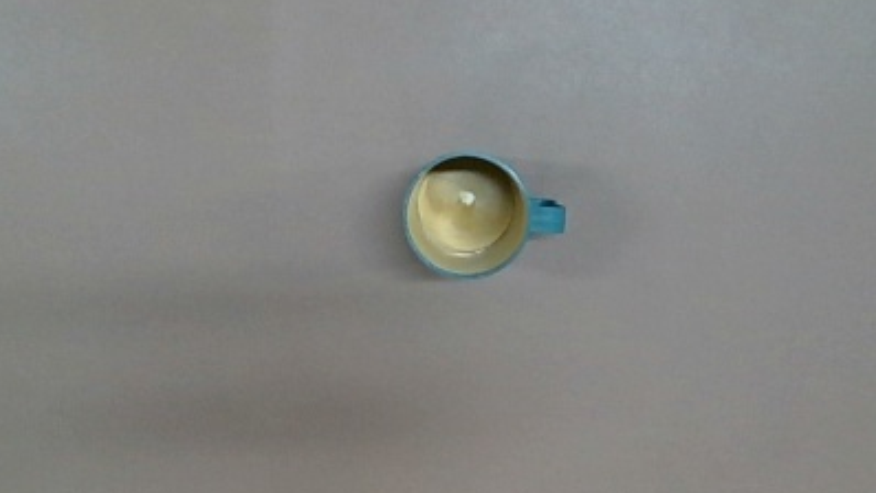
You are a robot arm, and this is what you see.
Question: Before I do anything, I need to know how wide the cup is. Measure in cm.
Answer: Roughly 9.2cm

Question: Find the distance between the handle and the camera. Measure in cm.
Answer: Roughly 61.4cm

